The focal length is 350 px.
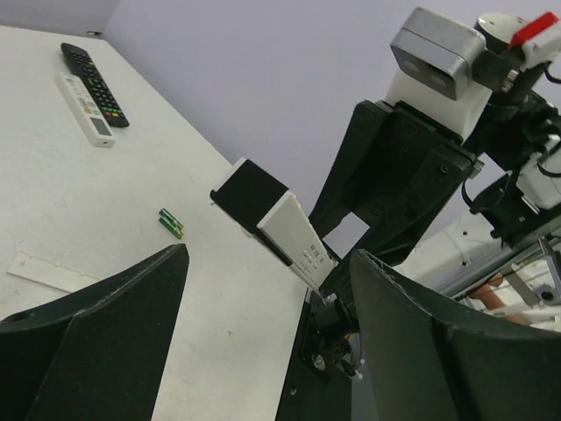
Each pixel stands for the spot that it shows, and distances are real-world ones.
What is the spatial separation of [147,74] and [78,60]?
233 millimetres

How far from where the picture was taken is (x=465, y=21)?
26.58 inches

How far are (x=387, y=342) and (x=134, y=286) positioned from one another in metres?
0.07

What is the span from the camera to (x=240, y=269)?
58.7cm

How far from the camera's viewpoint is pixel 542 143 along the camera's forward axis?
0.28 metres

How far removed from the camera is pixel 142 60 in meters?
0.82

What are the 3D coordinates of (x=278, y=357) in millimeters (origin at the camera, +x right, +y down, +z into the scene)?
(-1, 214, 514)

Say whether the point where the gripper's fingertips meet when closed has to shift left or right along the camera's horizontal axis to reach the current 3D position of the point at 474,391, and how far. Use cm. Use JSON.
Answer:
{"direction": "right", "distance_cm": 3.8}

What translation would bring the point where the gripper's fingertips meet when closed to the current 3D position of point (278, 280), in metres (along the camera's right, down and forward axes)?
(0.004, 0.106, 0.500)

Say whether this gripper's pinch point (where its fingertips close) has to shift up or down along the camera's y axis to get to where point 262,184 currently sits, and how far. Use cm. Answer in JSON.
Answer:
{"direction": "up", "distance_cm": 2.9}

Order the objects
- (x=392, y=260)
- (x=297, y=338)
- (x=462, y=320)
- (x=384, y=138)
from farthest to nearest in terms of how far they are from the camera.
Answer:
(x=297, y=338)
(x=392, y=260)
(x=384, y=138)
(x=462, y=320)

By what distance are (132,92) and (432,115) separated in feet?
2.20

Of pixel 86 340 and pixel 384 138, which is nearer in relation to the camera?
pixel 86 340

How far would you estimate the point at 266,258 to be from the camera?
2.208 feet

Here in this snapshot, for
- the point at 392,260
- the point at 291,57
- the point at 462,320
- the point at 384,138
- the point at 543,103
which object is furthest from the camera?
the point at 291,57

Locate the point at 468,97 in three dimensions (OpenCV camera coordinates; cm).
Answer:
(10.7, -6.5, 19.2)

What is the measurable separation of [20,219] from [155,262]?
341 mm

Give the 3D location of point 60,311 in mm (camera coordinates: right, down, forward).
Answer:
(-50, 22, 78)

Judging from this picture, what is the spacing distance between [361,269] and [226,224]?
1.757ft

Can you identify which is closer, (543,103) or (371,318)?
(371,318)

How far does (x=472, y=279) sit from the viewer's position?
0.83 m

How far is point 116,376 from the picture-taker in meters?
0.09

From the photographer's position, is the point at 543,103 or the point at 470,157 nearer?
the point at 470,157

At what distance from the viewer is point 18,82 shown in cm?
49.9

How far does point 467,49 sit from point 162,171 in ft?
1.76

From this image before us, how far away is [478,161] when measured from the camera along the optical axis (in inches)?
8.02

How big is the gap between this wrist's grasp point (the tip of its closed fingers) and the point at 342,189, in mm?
107
